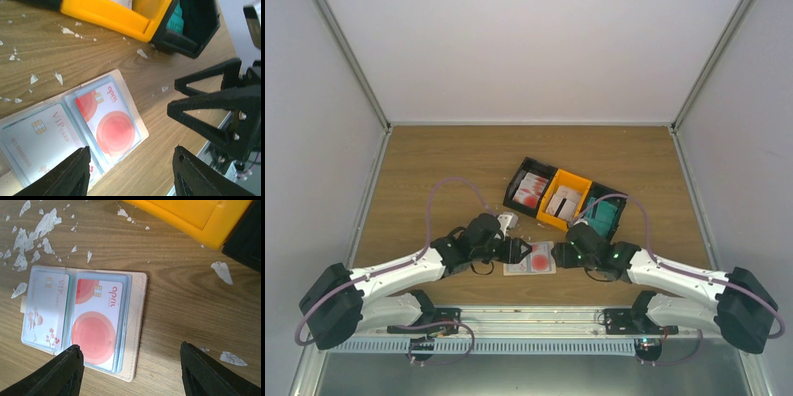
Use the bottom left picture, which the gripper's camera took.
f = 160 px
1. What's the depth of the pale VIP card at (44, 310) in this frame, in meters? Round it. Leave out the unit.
0.19
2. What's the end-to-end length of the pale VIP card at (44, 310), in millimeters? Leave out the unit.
86
